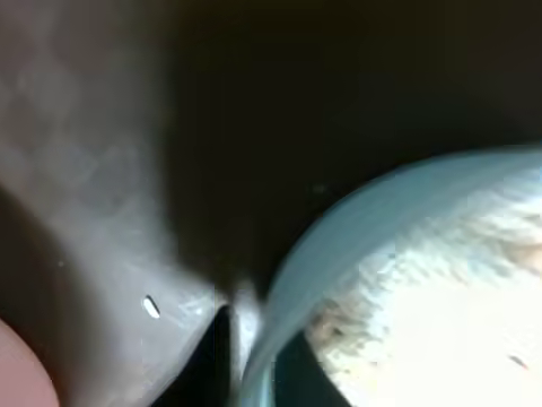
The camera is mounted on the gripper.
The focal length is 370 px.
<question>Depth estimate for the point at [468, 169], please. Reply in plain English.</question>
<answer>Maybe 89 mm.</answer>
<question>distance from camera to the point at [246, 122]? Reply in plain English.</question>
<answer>Roughly 85 mm from the viewpoint.</answer>
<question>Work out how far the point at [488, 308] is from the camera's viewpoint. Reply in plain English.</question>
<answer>It's 103 mm away.</answer>
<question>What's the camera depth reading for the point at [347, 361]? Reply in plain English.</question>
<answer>I'd estimate 107 mm.</answer>
